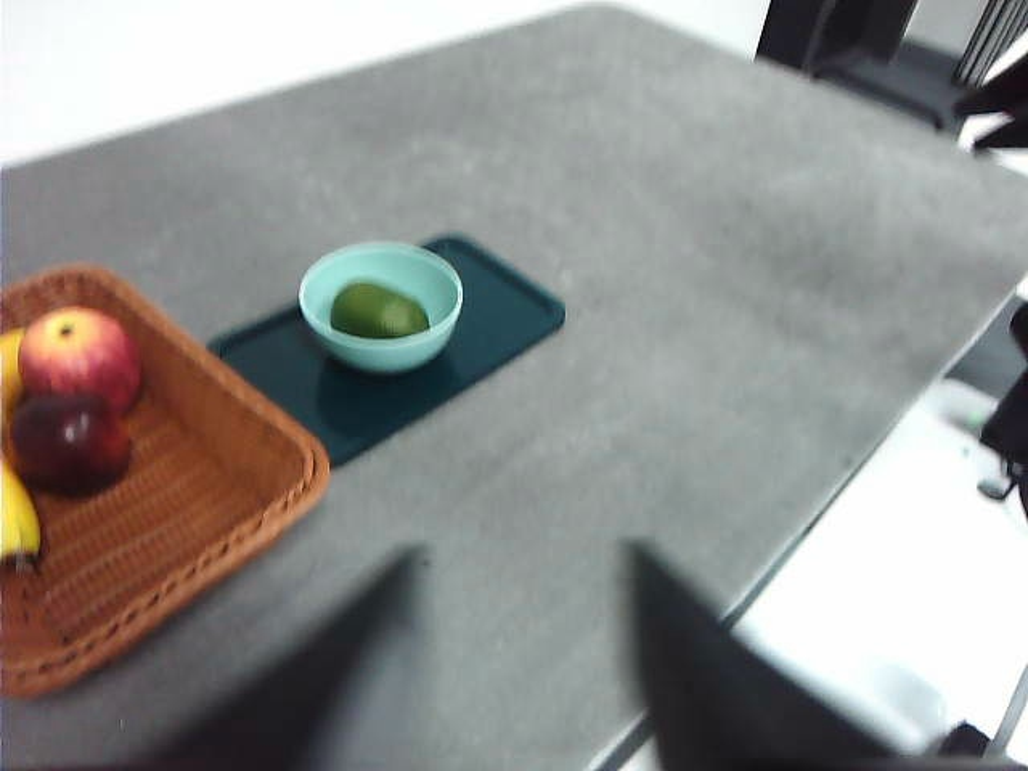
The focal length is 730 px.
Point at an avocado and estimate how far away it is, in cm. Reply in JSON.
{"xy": [381, 310], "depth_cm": 55.2}
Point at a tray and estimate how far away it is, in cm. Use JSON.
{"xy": [490, 307], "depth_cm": 63.9}
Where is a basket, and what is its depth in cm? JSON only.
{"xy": [179, 500], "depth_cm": 47.0}
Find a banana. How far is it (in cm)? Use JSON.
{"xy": [16, 514], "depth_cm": 41.3}
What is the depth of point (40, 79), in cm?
72.3
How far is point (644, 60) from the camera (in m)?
1.059
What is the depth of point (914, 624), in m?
0.483
